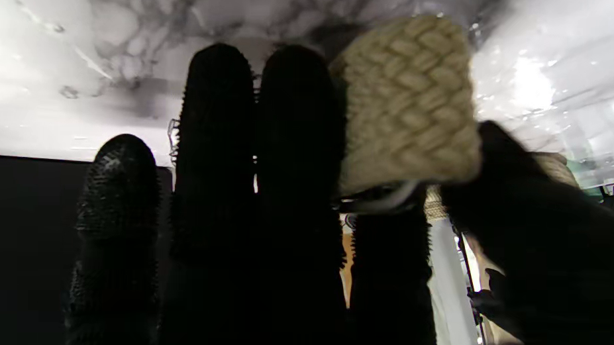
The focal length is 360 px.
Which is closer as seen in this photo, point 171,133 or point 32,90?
point 32,90

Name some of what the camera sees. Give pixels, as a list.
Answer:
- rolled braided turn [409,108]

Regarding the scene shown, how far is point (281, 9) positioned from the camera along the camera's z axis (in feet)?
0.257

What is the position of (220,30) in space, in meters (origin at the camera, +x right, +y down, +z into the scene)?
(-0.020, -0.033, 0.082)

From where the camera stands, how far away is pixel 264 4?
0.249 ft

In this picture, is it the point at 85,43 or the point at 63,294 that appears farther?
the point at 63,294

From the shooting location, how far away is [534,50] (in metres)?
0.120

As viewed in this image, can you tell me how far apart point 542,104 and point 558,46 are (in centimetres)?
6.9

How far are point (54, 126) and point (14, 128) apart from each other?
13mm

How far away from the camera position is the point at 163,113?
12.2 cm

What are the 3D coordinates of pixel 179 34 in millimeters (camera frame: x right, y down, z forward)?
(-30, -32, 81)

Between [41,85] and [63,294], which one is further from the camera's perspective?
[63,294]

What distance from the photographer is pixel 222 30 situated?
3.23 inches

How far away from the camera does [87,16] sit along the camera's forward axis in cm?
7.0

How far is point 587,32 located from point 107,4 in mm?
133

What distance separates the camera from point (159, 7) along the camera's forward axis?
7.1cm

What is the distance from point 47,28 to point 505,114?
193 millimetres

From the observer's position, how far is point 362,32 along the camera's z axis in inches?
3.65
